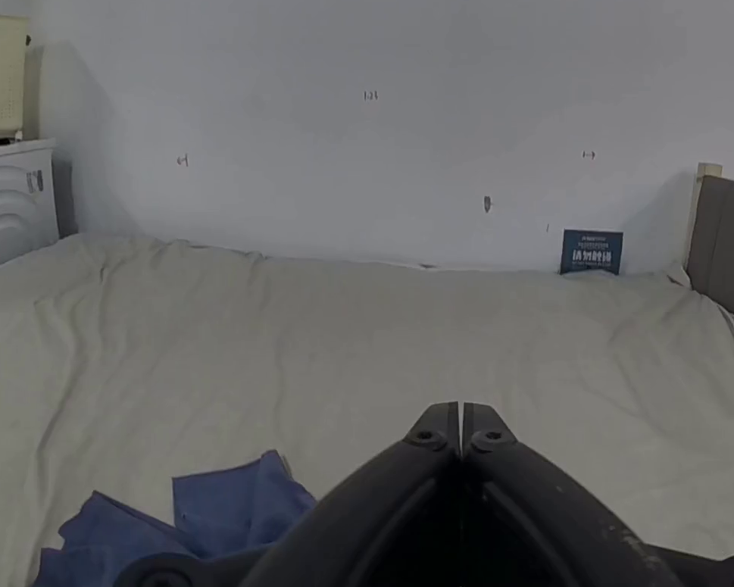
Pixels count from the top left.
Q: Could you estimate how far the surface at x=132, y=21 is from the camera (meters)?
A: 1.202 meters, roughly.
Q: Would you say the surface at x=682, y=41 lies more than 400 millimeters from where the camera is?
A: Yes
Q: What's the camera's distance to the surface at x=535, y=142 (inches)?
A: Estimated at 40.3 inches.
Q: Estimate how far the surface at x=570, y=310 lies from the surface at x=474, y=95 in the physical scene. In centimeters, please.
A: My estimate is 61.5 centimeters.
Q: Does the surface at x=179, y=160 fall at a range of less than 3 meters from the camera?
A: Yes
